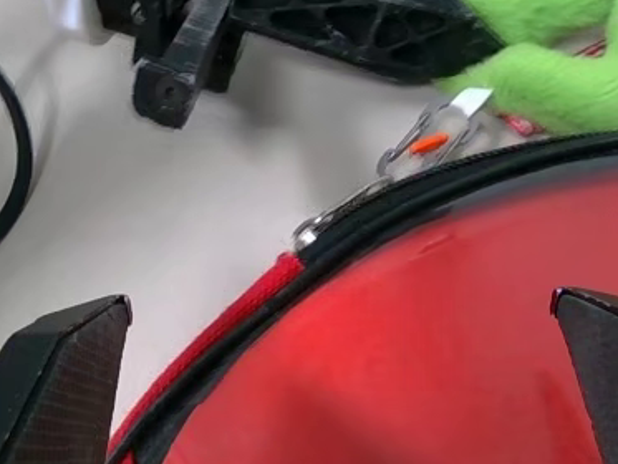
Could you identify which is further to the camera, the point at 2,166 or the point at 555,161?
the point at 2,166

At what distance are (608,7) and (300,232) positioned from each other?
0.109m

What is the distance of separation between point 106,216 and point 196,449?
3.78 inches

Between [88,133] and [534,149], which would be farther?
[88,133]

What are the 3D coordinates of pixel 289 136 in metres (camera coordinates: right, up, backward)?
(-0.006, 0.029, -0.199)

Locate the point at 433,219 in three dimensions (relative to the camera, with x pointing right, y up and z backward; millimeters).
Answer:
(27, 3, -143)

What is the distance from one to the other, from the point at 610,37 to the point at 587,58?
0.044ft

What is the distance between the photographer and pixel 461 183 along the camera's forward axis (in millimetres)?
145

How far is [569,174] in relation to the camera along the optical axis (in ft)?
0.482

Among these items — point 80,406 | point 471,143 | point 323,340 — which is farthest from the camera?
point 471,143

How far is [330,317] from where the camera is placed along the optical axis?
0.433ft

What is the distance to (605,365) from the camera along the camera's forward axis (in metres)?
0.093

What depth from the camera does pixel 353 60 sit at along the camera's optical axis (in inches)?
7.32

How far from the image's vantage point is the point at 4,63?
0.804 ft

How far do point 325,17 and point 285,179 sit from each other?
45mm

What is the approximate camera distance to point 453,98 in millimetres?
188

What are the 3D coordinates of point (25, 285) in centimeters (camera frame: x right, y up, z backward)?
(-8.3, -1.6, -18.5)

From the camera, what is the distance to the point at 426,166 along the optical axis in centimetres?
17.7

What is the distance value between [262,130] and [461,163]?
2.93 inches

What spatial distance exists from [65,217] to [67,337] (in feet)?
0.427

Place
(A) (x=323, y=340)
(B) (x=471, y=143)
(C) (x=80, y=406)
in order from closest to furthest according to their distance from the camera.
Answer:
(C) (x=80, y=406) → (A) (x=323, y=340) → (B) (x=471, y=143)

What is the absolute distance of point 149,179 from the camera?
0.201 m

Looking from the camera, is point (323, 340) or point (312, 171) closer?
point (323, 340)
